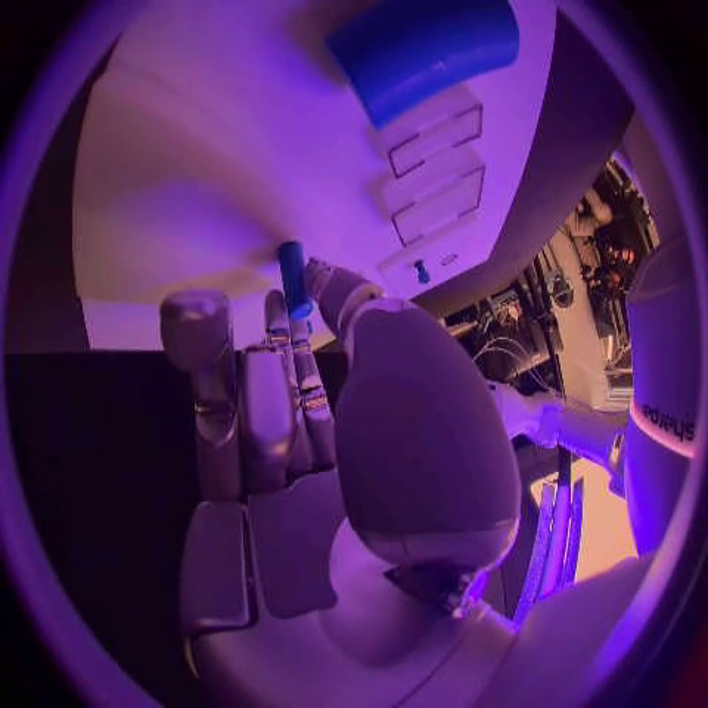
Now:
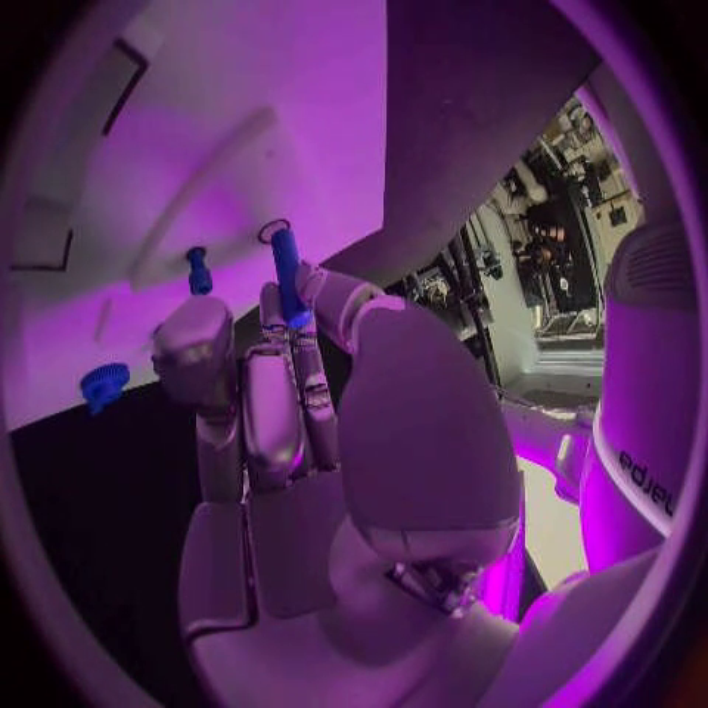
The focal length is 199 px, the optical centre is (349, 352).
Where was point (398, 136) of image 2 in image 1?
[508, 215]
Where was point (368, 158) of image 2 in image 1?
[494, 226]
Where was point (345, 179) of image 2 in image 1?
[483, 234]
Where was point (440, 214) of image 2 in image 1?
[520, 249]
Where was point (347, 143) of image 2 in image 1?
[490, 221]
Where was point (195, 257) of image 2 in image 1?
[420, 260]
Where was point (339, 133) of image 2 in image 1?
[489, 217]
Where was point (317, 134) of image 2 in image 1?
[482, 218]
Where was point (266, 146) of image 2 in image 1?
[466, 221]
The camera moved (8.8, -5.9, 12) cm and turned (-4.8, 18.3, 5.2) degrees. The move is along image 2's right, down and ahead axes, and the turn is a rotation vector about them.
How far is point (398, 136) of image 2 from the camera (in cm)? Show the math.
In image 1: (508, 215)
Lens distortion: too large to triangulate
Estimated depth ≈ 9.2 cm
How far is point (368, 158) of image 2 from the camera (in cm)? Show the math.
In image 1: (494, 226)
Lens distortion: too large to triangulate
Estimated depth ≈ 9.9 cm
